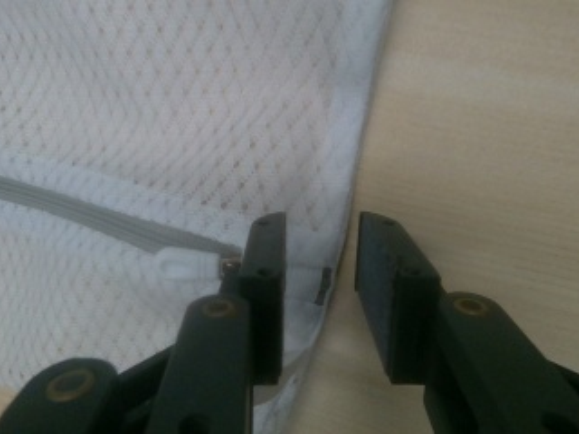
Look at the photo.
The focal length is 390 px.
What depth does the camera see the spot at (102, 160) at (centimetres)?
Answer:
That's 13.9 centimetres.
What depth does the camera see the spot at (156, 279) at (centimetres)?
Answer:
That's 13.3 centimetres.
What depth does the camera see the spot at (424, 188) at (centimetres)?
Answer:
That's 12.1 centimetres.
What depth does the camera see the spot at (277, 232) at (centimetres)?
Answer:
That's 9.1 centimetres.
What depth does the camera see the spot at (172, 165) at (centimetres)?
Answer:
That's 12.8 centimetres.
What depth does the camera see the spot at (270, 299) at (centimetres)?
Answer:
That's 7.5 centimetres.
